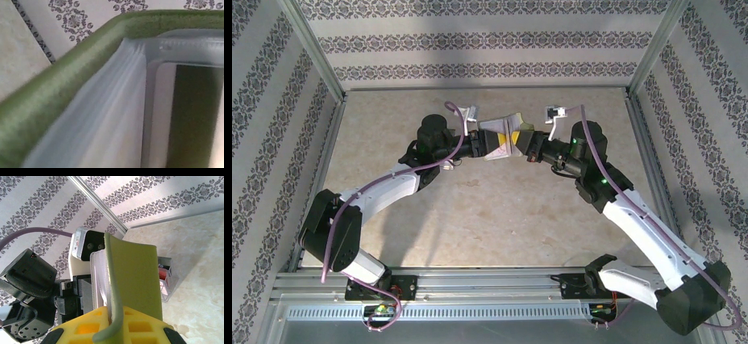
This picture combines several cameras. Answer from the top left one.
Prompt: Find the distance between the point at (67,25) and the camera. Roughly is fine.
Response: 69cm

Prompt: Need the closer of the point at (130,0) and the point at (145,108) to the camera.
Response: the point at (145,108)

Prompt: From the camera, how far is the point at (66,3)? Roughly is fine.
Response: 68cm

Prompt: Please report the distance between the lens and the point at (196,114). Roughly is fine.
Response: 9cm

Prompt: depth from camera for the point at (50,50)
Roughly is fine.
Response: 72cm

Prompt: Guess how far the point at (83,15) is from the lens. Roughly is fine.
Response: 68cm

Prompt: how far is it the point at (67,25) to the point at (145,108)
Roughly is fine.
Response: 63cm

